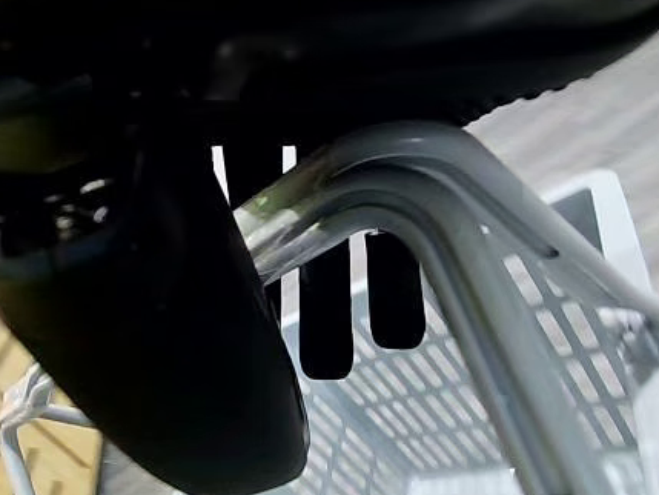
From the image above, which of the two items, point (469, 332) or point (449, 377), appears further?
point (449, 377)

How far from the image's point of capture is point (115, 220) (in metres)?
0.051

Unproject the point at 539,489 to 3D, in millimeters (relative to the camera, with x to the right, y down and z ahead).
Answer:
(32, 37, 71)

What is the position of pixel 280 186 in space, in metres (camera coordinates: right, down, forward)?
(-0.008, -0.010, 0.078)

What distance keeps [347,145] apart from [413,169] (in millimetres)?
11

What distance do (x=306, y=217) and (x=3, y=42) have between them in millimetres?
44

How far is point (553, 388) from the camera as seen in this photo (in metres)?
0.071

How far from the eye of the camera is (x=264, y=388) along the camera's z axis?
2.52 inches

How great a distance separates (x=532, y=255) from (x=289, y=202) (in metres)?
0.054

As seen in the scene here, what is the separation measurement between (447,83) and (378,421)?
0.360m

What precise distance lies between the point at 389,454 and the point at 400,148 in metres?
0.372

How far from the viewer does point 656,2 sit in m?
0.065

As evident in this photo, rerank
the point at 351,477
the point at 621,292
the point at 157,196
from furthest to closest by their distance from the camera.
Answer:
the point at 351,477
the point at 621,292
the point at 157,196

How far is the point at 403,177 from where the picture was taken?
0.072m

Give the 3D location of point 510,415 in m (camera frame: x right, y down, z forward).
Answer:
(0.027, 0.025, 0.070)

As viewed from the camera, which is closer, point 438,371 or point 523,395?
point 523,395

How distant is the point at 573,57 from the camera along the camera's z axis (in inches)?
2.69

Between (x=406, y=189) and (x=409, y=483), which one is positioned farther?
(x=409, y=483)

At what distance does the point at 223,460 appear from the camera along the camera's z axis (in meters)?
0.064

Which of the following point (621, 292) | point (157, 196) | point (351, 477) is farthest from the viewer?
point (351, 477)

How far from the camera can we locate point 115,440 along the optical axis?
5.9 cm

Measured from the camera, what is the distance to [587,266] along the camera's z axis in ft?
0.433
